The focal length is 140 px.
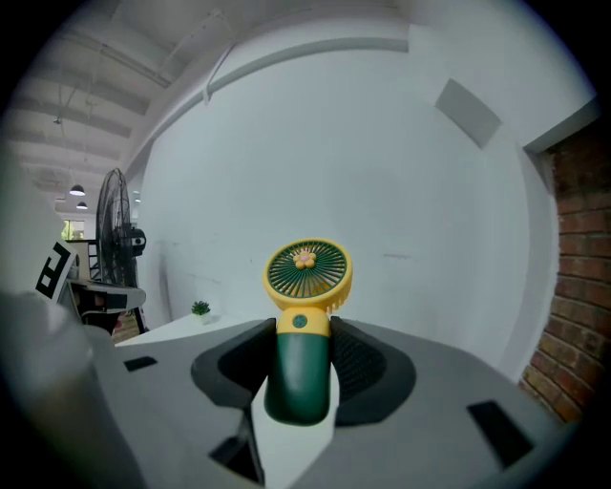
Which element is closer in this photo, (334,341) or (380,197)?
(334,341)

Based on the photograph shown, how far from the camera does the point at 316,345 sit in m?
0.09

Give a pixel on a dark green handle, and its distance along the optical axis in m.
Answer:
(301, 374), 0.073 m

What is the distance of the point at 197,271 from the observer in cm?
57.7

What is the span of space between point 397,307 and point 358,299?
118mm

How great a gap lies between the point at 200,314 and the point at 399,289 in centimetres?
64.9

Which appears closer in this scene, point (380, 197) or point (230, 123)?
point (380, 197)

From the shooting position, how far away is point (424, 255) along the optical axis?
13.21 inches

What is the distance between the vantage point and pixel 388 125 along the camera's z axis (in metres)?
0.34

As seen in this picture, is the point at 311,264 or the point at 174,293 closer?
the point at 311,264

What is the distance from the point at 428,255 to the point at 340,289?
38.9 centimetres

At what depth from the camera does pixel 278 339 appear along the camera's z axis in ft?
0.30

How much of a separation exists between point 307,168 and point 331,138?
0.13 metres

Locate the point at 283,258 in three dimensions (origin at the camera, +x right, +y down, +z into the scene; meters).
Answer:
(-0.020, 0.009, 0.126)

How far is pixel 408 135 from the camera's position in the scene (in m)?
0.33

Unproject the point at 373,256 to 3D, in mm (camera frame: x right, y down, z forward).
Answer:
(188, 24, 377)

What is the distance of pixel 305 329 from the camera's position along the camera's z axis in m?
0.09

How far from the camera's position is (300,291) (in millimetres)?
108
